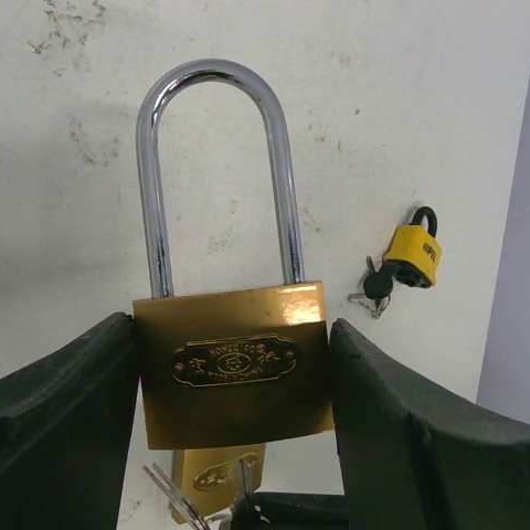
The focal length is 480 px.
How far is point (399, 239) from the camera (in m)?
0.387
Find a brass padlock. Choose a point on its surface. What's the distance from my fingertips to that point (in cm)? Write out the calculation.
Where the fingertips would meet: pixel (232, 325), depth: about 14.9 cm
Brass padlock: pixel (233, 345), depth: about 13.5 cm
Forward = object depth - fingertip depth = 13.5 - 14.9 = -1.4 cm
Right of the fingertips: about 0.1 cm
Down from the fingertips: about 0.4 cm
Straight-line distance = sqrt(forward^2 + right^2 + down^2) = sqrt((-1.4)^2 + 0.1^2 + 0.4^2) = 1.5 cm
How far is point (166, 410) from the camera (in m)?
0.135
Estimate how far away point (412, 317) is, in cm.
44.7
